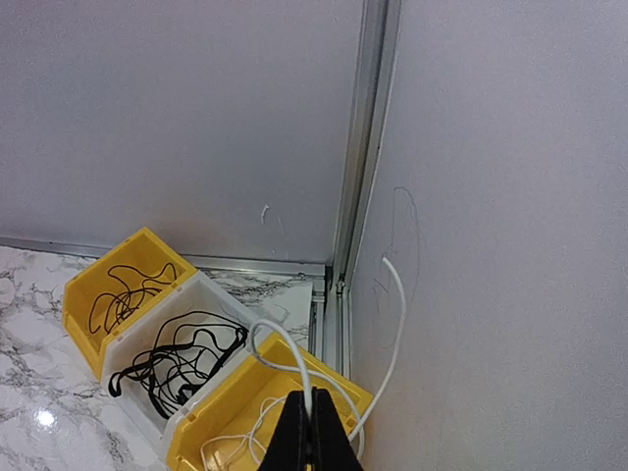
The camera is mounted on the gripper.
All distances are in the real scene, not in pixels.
Measure pixel <152, 379> to pixel <512, 130>, straight line. Tell me briefly.
approx 391 millimeters
Say the depth of pixel <220, 28>. Tell me briefly.
Estimated at 286 millimeters.
Not the pixel distance, the real one: how far is the metal corner post near <358, 147> from pixel <240, 165>? Tell me briefly.
I'd say 144 millimeters.
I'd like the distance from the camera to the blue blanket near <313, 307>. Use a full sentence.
This image doesn't seem to have a blue blanket in it.
